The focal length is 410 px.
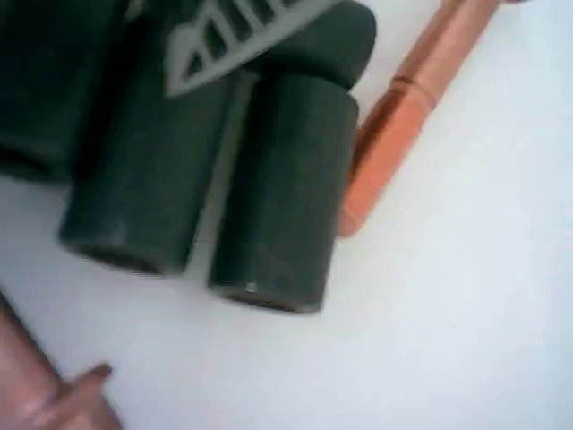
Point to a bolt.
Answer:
[407, 107]

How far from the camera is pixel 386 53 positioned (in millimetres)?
125

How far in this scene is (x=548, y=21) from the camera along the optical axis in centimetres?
11.3

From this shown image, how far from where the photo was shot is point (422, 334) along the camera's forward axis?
5.46 inches

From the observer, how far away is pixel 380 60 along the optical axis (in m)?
0.12

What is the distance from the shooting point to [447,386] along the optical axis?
0.457ft

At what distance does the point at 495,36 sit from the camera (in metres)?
0.12

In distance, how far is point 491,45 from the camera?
11.8 centimetres

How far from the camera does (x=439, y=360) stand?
0.456ft
